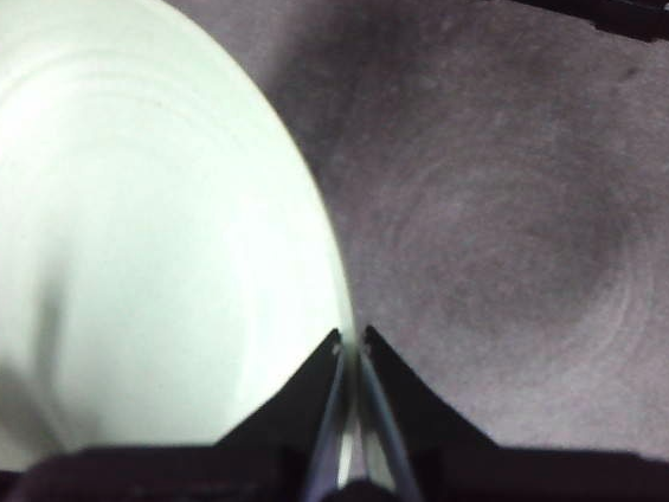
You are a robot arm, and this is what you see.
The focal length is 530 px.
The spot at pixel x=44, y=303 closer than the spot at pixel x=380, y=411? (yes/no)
no
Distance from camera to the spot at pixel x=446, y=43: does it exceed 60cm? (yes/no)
no
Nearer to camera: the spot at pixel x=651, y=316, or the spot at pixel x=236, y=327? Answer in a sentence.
Measured from the camera, the closer of the spot at pixel x=651, y=316 and the spot at pixel x=236, y=327 is the spot at pixel x=236, y=327.
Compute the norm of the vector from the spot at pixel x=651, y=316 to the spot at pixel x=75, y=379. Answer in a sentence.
The spot at pixel x=75, y=379 lies at a distance from the spot at pixel x=651, y=316 of about 22.8cm.
